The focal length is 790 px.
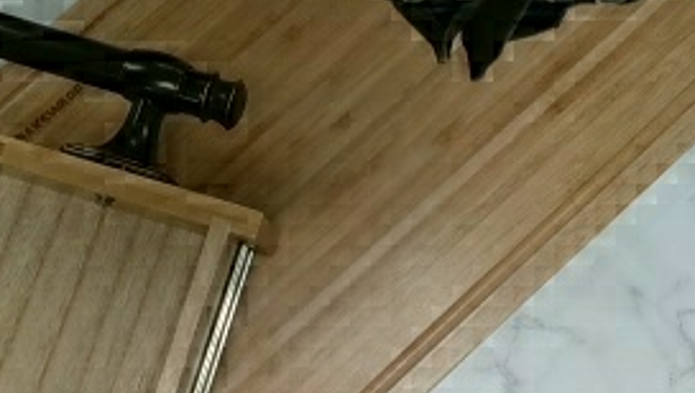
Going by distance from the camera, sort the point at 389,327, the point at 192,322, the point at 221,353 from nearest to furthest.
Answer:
the point at 192,322 < the point at 221,353 < the point at 389,327

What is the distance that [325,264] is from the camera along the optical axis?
431 millimetres

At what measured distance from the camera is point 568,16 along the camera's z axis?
0.452 meters

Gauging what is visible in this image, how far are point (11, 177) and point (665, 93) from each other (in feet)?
1.181

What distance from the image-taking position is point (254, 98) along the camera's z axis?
0.444 meters

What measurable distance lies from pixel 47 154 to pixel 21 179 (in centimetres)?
9.1

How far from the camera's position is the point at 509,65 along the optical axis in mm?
448

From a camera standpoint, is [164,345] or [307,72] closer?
[164,345]

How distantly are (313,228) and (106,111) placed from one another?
0.135 m

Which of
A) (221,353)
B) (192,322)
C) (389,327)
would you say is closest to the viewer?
(192,322)

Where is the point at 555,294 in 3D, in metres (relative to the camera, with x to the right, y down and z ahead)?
(0.113, 0.054, 0.436)

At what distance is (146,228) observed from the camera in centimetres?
41.2

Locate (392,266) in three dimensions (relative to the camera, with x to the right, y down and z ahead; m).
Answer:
(0.024, 0.038, 0.431)

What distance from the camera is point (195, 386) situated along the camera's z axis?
361 mm

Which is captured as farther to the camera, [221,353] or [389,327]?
[389,327]

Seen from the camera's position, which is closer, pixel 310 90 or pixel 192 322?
pixel 192 322

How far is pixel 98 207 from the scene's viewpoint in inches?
16.25

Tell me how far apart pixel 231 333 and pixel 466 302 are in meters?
0.128

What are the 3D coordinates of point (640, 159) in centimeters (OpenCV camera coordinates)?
(16.1, -2.0, 44.3)

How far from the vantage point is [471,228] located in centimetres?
43.5

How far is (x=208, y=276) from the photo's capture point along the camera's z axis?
0.335 metres

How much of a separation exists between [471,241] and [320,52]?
136 mm

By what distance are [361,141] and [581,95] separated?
0.125 metres
